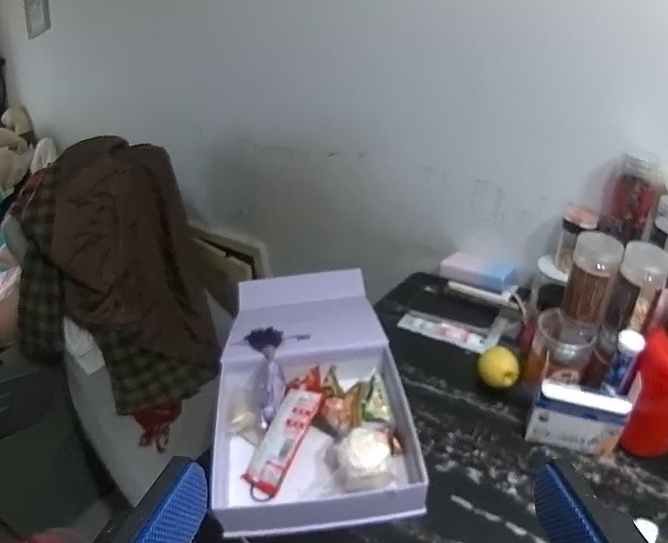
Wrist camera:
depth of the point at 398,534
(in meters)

0.419 m

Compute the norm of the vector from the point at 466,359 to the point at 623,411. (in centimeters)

25.1 cm

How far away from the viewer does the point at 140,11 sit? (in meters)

1.066 m

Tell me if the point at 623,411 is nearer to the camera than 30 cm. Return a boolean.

false

